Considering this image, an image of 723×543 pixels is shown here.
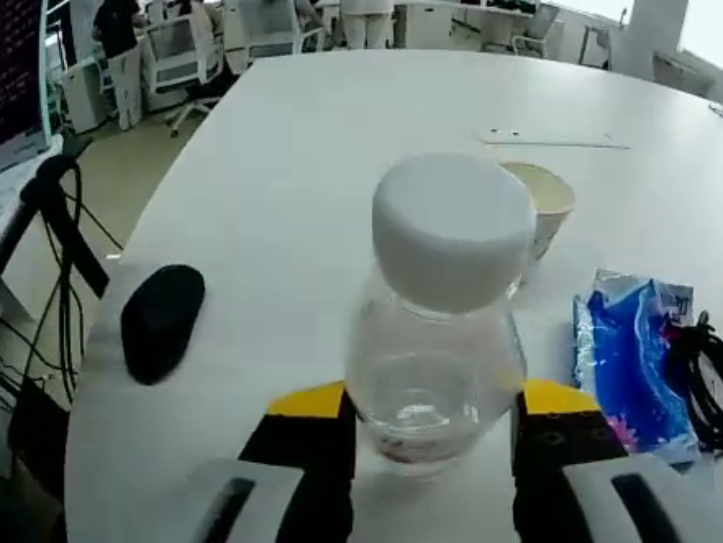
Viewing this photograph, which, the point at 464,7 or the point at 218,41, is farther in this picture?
the point at 464,7

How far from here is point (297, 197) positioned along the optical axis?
358 mm

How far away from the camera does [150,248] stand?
31.9 centimetres

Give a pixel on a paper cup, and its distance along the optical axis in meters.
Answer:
(548, 199), 0.217 meters

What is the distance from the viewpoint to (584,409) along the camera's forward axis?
0.248 feet

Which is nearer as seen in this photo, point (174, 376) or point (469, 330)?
point (469, 330)

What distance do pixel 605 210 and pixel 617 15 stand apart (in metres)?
3.597

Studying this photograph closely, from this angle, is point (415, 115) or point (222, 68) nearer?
point (415, 115)

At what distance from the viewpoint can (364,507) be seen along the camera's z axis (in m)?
0.165

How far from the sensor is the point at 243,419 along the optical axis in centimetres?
20.5

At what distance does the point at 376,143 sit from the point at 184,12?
2478 millimetres

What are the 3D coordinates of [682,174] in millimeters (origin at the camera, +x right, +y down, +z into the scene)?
(528, -150, 372)

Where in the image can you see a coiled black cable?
(717, 381)

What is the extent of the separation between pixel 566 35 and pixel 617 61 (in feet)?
8.371

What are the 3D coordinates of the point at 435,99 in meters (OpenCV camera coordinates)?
(0.120, -0.299, 0.540)

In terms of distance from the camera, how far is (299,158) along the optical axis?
0.415m

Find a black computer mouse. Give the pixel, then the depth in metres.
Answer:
(161, 320), 0.233 metres

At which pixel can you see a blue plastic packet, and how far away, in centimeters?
(632, 363), 16.7 centimeters

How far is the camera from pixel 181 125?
235.9 centimetres

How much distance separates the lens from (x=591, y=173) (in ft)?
1.221

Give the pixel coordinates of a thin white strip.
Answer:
[550,140]

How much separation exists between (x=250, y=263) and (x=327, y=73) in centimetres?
56.6

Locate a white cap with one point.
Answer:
(453, 232)
